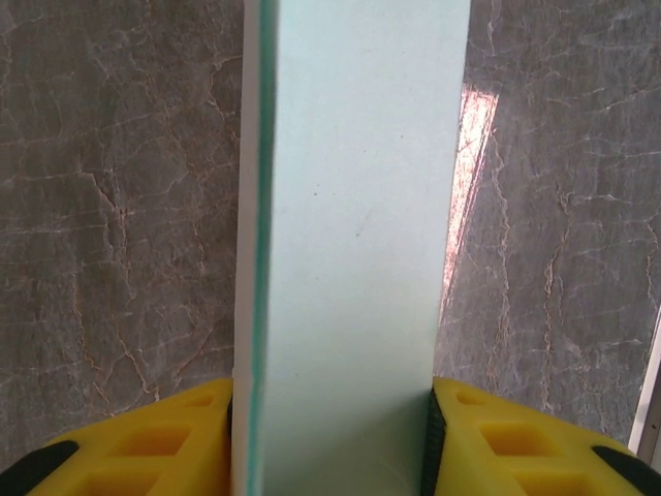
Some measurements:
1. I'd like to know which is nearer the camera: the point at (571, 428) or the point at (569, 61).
The point at (571, 428).
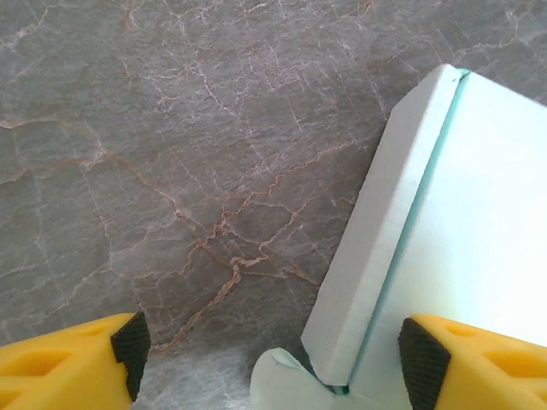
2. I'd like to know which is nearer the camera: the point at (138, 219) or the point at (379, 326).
The point at (379, 326).
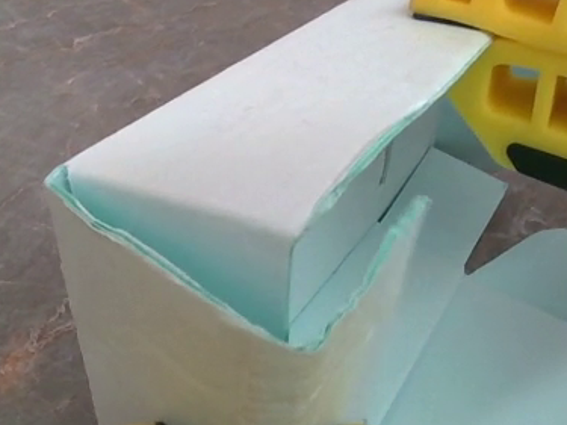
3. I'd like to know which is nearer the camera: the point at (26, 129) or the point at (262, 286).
The point at (262, 286).
